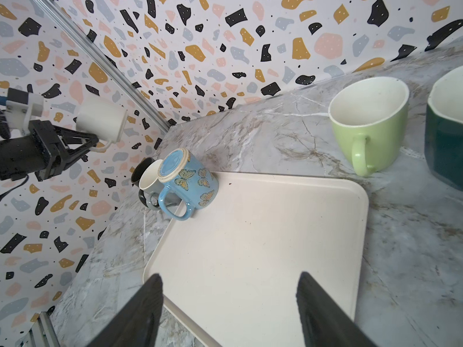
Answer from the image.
Q1. Reading this image like a line of English text, which would you reach first, the handle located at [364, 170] or the blue butterfly mug?
A1. the blue butterfly mug

Q2. If the photo were flipped horizontally, which side would the handle be on, left or right?
A2. left

Q3. Gripper yanks the blue butterfly mug sideways, camera view: which way does it go, left or right?
A3. right

Q4. At a constant speed, which of the handle or the blue butterfly mug would the camera reach sooner if heading straight for it?
A4. the handle

Q5. In a re-render with exponential distance fog, which would show stronger contrast, the handle or the blue butterfly mug?
A5. the handle

